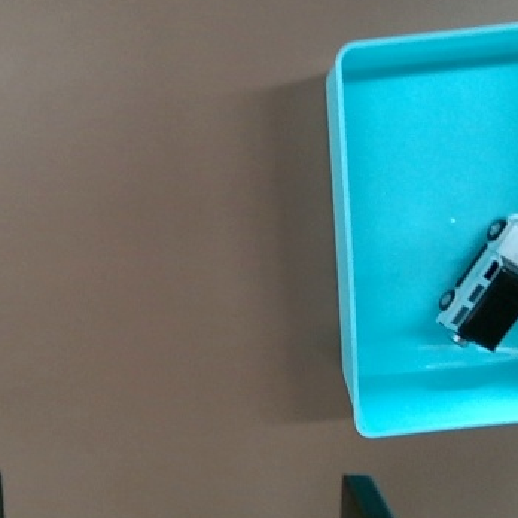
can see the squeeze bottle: No
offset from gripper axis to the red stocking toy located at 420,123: No red stocking toy in this image
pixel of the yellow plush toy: Yellow plush toy not found
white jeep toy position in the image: 497,285
